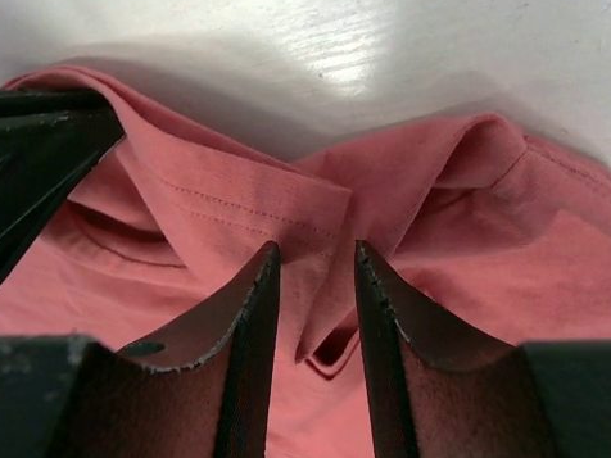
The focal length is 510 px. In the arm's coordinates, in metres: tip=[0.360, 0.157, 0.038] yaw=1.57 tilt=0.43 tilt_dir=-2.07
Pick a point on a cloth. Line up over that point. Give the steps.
Cloth: pixel (502, 223)
Going straight down, the gripper lands at: (331, 220)
Offset right in the picture ~ 0.049 m
Offset up in the picture ~ 0.007 m
Picture right, in the arm's axes = (cos(yaw), sin(yaw)) = (cos(1.57), sin(1.57)) = (0.001, 1.000)
Picture up, in the arm's axes = (-sin(yaw), cos(yaw)) = (-1.000, 0.001)
Move = offset right * picture right + offset up * picture up = 0.049 * (0.001, 1.000) + 0.007 * (-1.000, 0.001) = (-0.007, 0.049) m
Goal = tip + move = (0.360, 0.157) + (-0.007, 0.049) = (0.353, 0.206) m
Length of the move = sqrt((-0.007)**2 + 0.049**2) = 0.049 m
Lined up already (within 0.02 m)? 0.049 >= 0.02, so no
